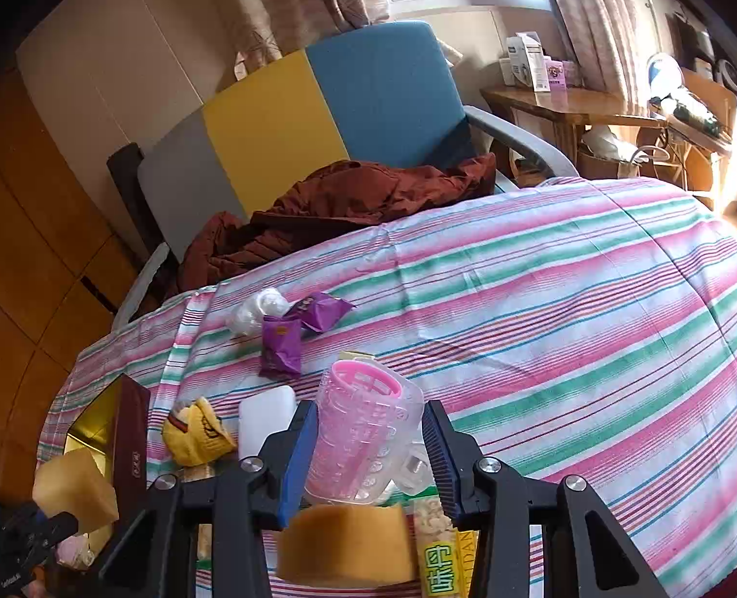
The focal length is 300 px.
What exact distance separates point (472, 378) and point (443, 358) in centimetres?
3.1

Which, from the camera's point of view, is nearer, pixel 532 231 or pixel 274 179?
pixel 532 231

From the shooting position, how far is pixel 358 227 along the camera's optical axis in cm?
45.4

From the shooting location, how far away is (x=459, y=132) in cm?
76.8

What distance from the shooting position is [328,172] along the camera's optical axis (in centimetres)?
53.9

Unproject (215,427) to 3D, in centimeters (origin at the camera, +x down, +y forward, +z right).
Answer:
(11.2, 22.6, -13.9)

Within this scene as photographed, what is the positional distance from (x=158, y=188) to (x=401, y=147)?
0.860 meters

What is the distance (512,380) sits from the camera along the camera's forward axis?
20.6cm

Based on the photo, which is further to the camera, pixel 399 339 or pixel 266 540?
pixel 399 339

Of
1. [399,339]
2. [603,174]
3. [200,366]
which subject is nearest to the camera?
[399,339]

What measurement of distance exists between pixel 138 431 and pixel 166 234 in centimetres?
92.1

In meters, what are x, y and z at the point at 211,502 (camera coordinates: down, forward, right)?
(0.052, 0.057, -0.042)

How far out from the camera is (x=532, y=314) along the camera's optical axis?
23.9 centimetres

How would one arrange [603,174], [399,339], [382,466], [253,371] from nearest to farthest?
1. [382,466]
2. [399,339]
3. [253,371]
4. [603,174]

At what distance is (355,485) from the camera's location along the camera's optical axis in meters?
0.111

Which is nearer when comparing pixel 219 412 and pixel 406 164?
pixel 219 412

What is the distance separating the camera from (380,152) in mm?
808

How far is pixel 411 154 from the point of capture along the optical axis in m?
0.812

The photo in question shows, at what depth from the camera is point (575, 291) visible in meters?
0.237

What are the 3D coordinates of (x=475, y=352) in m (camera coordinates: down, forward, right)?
(0.043, 0.234, 0.089)

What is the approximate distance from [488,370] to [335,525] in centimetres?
16.6

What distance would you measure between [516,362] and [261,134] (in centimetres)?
89.9

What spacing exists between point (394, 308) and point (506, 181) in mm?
713
